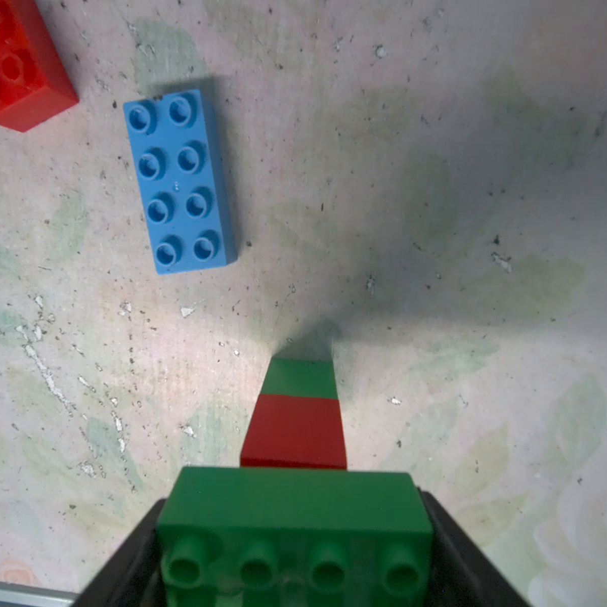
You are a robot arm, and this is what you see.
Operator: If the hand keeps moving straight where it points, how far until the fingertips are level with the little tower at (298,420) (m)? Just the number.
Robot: 0.032
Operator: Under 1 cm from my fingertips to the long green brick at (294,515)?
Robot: No
